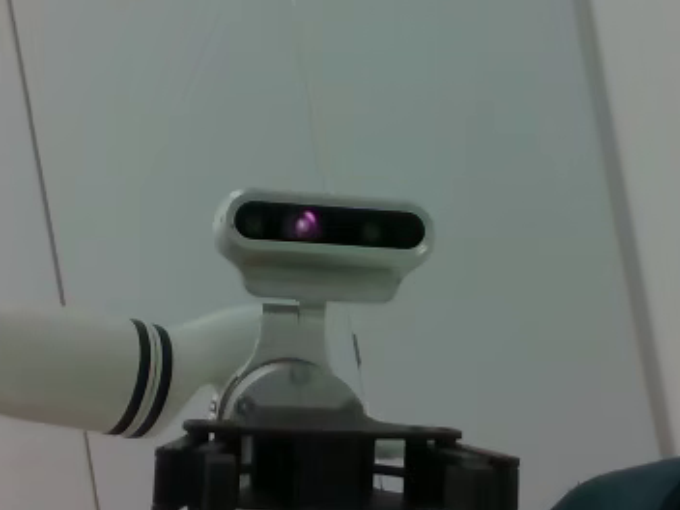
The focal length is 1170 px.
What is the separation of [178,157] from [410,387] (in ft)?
1.412

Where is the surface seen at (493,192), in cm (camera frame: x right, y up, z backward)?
(20.1, 8.2, -152.5)

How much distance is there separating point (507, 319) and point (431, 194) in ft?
0.628

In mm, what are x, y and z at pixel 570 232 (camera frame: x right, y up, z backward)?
(301, 29, -1518)

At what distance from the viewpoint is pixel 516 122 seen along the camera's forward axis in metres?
1.521

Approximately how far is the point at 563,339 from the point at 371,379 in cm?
25.5

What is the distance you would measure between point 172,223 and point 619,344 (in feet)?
1.983

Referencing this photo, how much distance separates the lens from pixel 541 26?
59.74 inches

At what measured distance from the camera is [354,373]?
5.031ft

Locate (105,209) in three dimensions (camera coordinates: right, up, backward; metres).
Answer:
(-0.310, 0.060, -1.556)

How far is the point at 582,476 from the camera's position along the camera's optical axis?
4.992 ft

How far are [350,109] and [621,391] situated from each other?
0.508 metres

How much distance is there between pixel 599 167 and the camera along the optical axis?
1.516m

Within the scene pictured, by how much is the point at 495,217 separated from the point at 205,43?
0.446 metres

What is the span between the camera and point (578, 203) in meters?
1.517

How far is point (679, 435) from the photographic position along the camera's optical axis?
146.4 cm

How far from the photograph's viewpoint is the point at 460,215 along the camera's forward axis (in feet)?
5.014

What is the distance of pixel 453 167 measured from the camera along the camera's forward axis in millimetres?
1528
